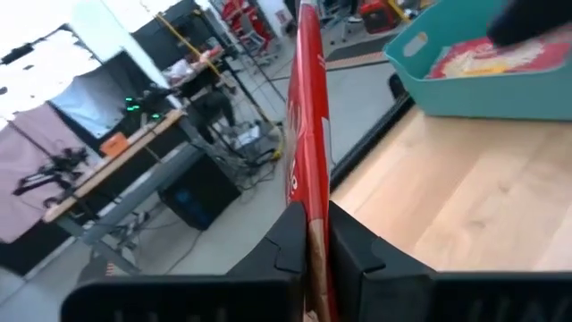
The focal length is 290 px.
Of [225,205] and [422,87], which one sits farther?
[225,205]

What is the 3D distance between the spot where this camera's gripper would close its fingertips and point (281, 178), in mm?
2251

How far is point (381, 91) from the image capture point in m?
2.51

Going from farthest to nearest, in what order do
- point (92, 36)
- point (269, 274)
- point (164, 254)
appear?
point (92, 36) > point (164, 254) > point (269, 274)

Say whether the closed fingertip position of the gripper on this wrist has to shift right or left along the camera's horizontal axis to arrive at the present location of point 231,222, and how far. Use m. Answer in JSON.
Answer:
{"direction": "left", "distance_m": 0.457}

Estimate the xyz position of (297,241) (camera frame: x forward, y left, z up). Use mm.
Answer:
(71, -2, -19)

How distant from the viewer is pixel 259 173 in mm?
2658

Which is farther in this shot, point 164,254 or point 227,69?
point 227,69

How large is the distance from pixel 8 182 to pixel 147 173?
5.867 feet

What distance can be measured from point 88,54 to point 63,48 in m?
0.19

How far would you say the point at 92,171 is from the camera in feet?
7.90

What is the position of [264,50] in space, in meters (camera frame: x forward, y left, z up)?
(5.996, 0.502, 2.349)

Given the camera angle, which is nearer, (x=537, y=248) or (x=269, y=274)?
(x=269, y=274)

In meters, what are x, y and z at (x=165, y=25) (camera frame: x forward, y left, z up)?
(2.348, 1.001, 1.130)

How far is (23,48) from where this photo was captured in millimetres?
2425

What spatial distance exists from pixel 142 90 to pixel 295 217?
10.163ft

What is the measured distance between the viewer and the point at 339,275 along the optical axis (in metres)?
0.08

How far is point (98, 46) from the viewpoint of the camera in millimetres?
2733

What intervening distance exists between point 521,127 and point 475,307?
0.40m

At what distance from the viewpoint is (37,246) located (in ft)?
12.70

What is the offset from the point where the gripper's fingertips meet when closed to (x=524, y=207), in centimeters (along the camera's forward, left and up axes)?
(15.9, -21.1, -2.2)

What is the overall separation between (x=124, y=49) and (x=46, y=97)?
0.80 meters

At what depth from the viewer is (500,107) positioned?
34.5 cm

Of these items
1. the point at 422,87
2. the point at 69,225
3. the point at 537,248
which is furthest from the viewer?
the point at 69,225

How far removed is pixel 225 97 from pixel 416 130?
2.73m

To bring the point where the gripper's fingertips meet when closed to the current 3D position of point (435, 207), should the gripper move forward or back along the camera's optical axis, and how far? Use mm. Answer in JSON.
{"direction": "forward", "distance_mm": 214}

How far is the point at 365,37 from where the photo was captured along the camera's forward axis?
13.121 ft
